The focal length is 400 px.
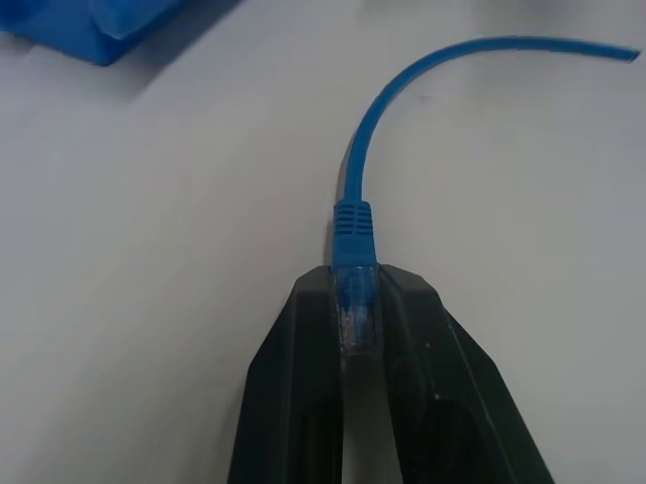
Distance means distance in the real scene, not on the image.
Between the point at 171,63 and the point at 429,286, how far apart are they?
0.144m

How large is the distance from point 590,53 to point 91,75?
221mm

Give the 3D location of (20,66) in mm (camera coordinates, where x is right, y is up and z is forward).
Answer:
(-118, 69, 154)

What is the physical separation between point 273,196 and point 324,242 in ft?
0.074

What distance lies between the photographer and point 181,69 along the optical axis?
162 millimetres

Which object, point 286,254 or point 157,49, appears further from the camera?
point 157,49

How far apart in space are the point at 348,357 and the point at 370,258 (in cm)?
2.4

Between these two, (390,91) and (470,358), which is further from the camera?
(390,91)

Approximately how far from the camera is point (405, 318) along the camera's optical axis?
0.233 feet

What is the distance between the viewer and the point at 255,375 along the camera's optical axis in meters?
0.065

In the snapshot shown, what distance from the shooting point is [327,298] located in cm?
7.6

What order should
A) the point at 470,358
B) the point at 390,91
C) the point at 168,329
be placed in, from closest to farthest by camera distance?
1. the point at 470,358
2. the point at 168,329
3. the point at 390,91

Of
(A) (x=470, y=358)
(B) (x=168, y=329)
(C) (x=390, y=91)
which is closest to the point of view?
(A) (x=470, y=358)

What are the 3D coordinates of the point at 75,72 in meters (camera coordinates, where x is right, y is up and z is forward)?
(-0.097, 0.067, 0.155)

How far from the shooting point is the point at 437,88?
0.158 metres

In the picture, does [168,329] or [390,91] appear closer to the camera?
[168,329]

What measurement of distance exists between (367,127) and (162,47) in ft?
0.329

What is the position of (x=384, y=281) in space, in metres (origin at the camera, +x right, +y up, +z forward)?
(0.013, -0.008, 0.083)

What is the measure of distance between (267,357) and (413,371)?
24mm

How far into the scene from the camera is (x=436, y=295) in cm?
7.7

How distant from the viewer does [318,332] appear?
0.224 ft

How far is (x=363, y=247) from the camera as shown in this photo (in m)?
0.096

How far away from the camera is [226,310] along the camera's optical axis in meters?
0.103
